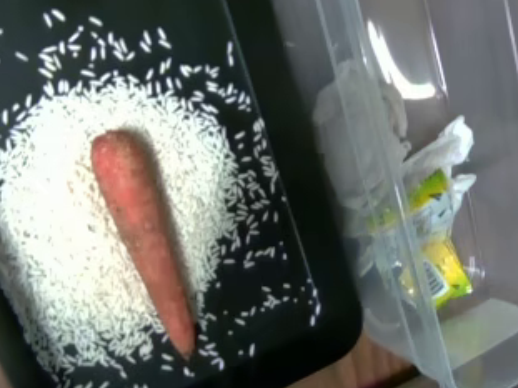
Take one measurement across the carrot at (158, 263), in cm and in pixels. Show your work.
Physical size ~ 12.7 cm
Opposite edges: (109, 131), (191, 350)
Apparent size = sqrt((191 - 109)**2 + (350 - 131)**2) = 234 px
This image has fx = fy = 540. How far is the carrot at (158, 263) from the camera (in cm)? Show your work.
Distance from the camera = focal length * physical size / apparent size = 540 * 12.7 / 234 = 29.3 cm
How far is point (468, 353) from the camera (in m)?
0.34
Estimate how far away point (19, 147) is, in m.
0.27
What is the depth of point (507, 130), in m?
0.35
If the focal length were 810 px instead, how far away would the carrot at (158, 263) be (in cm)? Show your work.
Distance from the camera = focal length * physical size / apparent size = 810 * 12.7 / 234 = 44.0 cm
